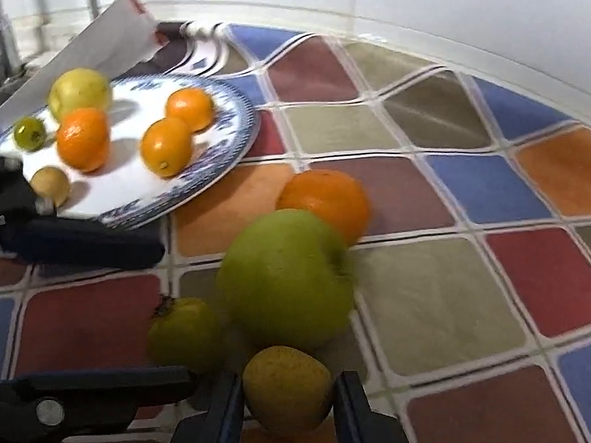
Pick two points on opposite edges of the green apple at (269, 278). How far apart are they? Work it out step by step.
Physical span ≈ 4.7 cm
Edge pixels: (217, 277), (353, 281)
Span in pixels = √((353 - 217)² + (281 - 277)²) = 136 px
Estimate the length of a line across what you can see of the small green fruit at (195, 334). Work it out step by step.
Physical span ≈ 2.6 cm
Edge pixels: (149, 325), (223, 341)
Span in pixels = √((223 - 149)² + (341 - 325)²) = 76 px
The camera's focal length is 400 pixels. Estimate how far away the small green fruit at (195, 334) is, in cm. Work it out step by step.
Distance from the camera = focal length · physical span / span in pixels = 400 · 2.6 / 76 = 13.7 cm
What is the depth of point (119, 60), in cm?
33.0
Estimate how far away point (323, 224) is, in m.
0.136
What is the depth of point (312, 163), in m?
0.233
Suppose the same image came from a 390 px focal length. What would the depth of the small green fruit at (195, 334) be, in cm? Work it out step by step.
Distance from the camera = focal length · physical span / span in pixels = 390 · 2.6 / 76 = 13.3 cm
